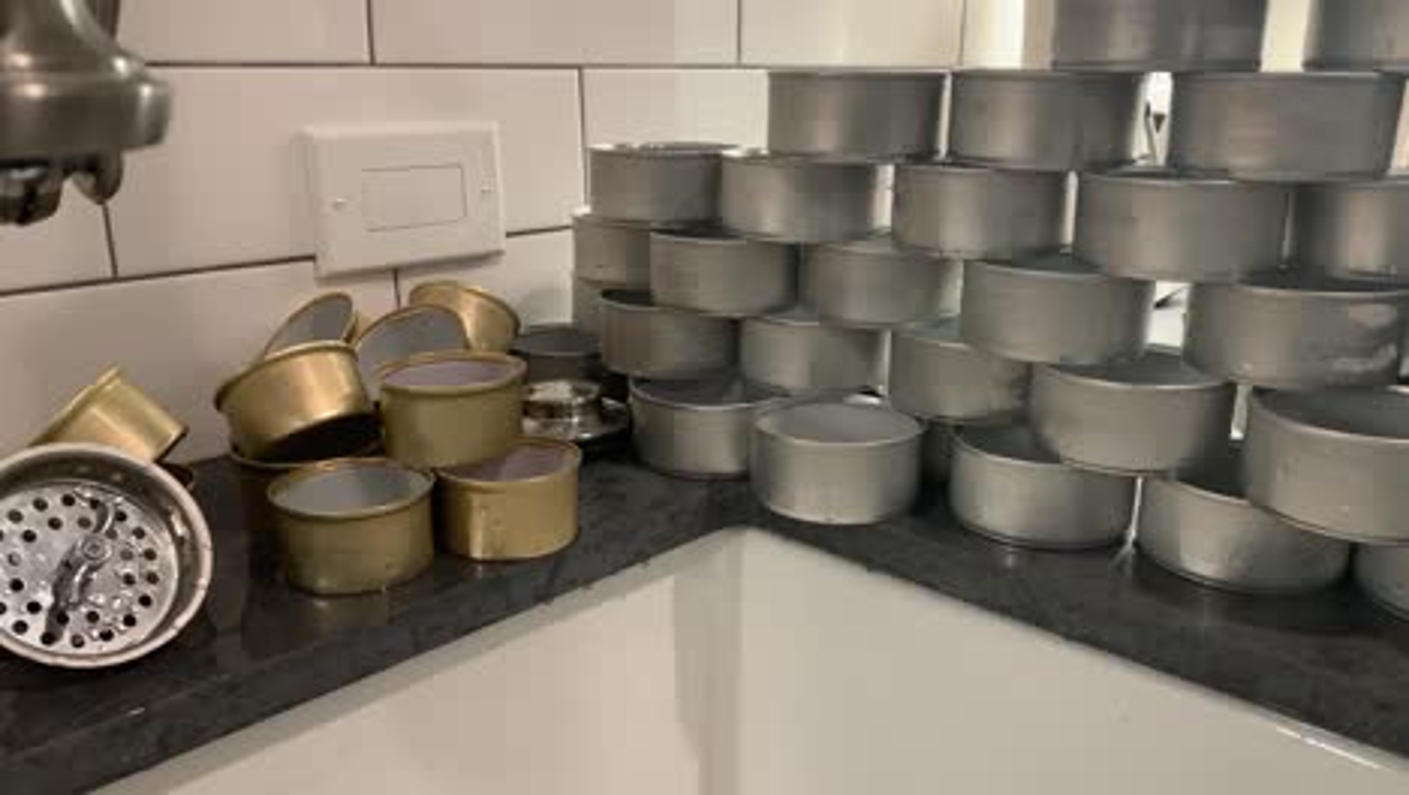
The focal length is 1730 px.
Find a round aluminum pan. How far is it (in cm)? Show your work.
Pixel: (1284, 124)
Edge pixels: (1172, 124), (1395, 124)
Apparent size = 1395 − 1172 = 223 px
Actual size ≈ 9.1 cm
Distance = focal length × actual size ÷ apparent size = 1730 × 9.1 ÷ 223 = 70.6 cm
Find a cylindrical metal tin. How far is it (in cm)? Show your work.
Pixel: (1229, 534)
Edge pixels: (1142, 501), (1338, 576)
Apparent size = √((1338 − 1142)² + (576 − 501)²) = 210 px
Actual size ≈ 9.3 cm
Distance = focal length × actual size ÷ apparent size = 1730 × 9.3 ÷ 210 = 76.6 cm
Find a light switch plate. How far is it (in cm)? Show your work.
Pixel: (404, 194)
Edge pixels: (311, 200), (501, 188)
Apparent size = √((501 − 311)² + (200 − 188)²) = 190 px
Actual size ≈ 10.3 cm
Distance = focal length × actual size ÷ apparent size = 1730 × 10.3 ÷ 190 = 93.8 cm
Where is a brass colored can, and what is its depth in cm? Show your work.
Pixel: (353, 525)
Edge pixels: (275, 528), (429, 519)
Apparent size = √((429 − 275)² + (528 − 519)²) = 154 px
Actual size ≈ 6.7 cm
Distance = focal length × actual size ÷ apparent size = 1730 × 6.7 ÷ 154 = 75.3 cm
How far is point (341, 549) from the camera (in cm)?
75.0
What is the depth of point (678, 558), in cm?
88.3
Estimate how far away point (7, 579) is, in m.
0.69
